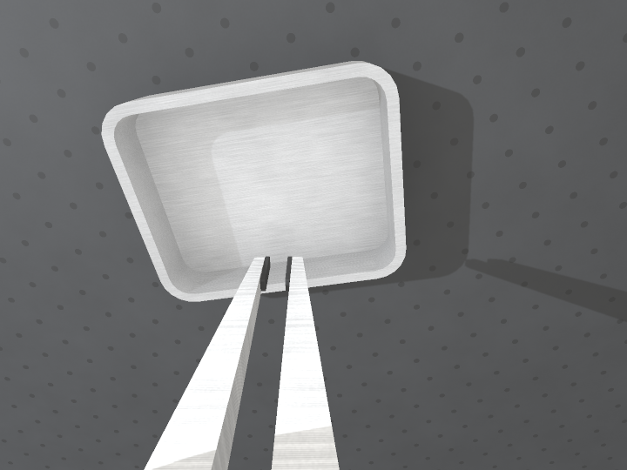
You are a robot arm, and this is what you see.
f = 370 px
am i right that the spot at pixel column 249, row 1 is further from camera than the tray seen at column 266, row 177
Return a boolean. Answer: false
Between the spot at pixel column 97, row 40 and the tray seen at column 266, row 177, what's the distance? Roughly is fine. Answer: The distance from the spot at pixel column 97, row 40 to the tray seen at column 266, row 177 is 12 cm.
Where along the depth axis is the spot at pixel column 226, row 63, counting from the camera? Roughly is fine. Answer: The estimated depth of the spot at pixel column 226, row 63 from the camera is 20 cm.
